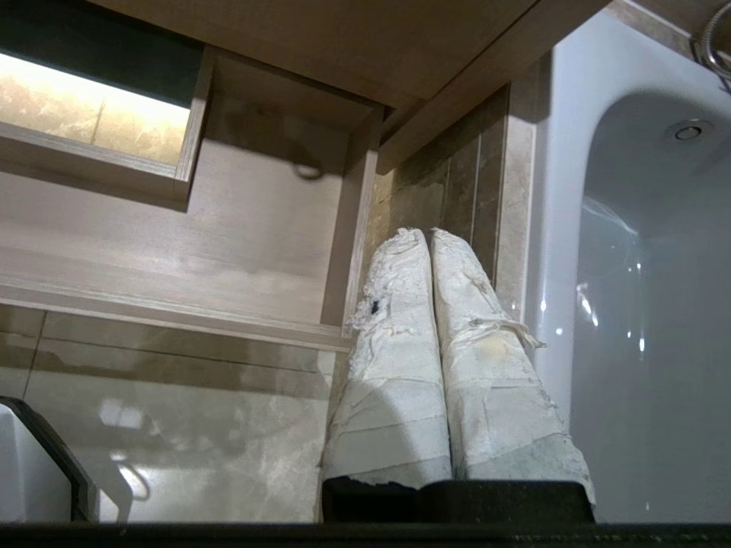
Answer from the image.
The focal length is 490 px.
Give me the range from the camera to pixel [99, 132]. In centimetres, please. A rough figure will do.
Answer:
78
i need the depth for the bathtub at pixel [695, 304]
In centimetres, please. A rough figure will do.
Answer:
104
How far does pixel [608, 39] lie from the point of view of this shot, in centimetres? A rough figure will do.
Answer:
70
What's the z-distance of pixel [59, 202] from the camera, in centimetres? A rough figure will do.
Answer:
72
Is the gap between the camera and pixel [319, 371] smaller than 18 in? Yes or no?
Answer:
No
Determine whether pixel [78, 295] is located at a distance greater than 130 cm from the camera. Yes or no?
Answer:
No
